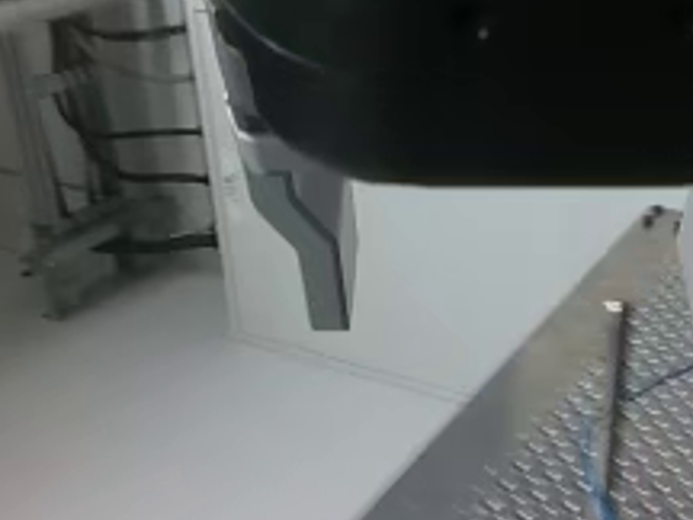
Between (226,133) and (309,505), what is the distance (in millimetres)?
711

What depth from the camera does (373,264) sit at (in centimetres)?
176.6

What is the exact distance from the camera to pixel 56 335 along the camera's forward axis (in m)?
2.16

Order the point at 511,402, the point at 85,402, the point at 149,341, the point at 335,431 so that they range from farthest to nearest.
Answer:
the point at 149,341 > the point at 85,402 > the point at 335,431 > the point at 511,402

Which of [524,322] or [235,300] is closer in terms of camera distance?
[524,322]

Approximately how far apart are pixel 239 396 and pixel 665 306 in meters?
1.24

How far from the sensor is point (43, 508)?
1642 millimetres

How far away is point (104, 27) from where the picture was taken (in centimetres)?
217.6

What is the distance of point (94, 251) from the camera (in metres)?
2.32

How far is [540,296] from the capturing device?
1587 mm

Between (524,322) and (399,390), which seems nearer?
(524,322)

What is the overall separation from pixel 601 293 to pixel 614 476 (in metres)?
0.31

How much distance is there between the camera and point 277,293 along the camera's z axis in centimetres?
194.2

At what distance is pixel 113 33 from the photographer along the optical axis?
7.110ft

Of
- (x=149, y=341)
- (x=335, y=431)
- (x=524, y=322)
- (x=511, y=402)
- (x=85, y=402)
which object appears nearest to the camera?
(x=511, y=402)

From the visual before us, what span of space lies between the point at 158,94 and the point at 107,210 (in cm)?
28.8

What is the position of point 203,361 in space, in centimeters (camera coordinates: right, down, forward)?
(-28.5, 20.4, 200.9)

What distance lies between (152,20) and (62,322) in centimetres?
68.1

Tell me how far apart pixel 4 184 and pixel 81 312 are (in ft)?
2.44

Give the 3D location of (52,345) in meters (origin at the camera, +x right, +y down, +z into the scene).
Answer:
(-0.609, 0.178, 2.122)

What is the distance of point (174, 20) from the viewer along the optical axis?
6.938 ft

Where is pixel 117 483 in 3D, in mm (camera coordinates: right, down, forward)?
(-378, 371, 1677)

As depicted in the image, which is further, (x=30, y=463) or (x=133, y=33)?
(x=133, y=33)
